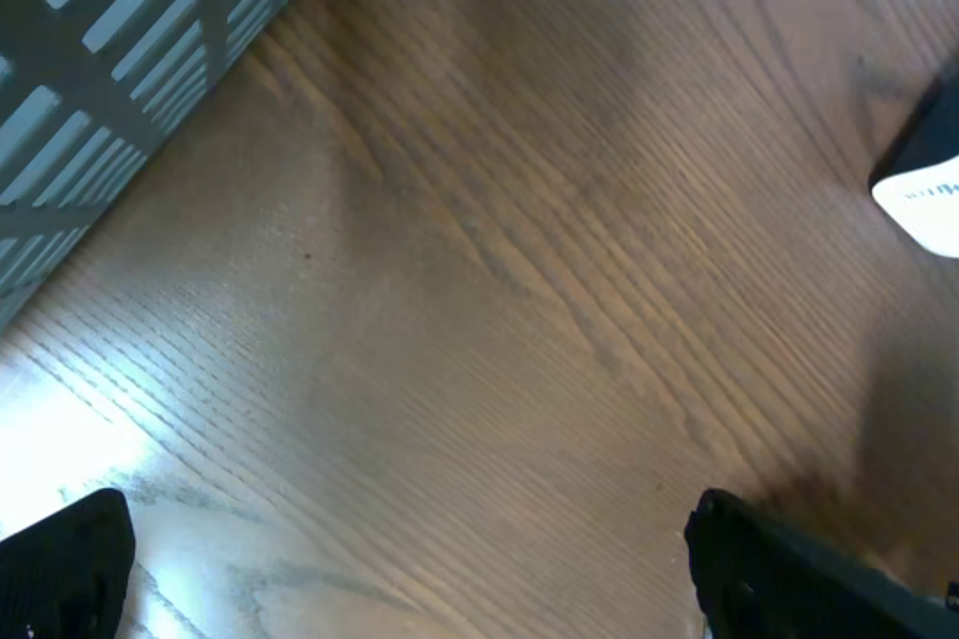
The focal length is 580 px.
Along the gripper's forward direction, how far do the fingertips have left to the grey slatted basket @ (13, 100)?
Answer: 2 inches
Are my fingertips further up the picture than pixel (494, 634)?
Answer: Yes
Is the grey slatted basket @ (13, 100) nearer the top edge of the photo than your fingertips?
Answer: Yes
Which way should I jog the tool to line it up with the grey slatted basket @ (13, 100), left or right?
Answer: Left
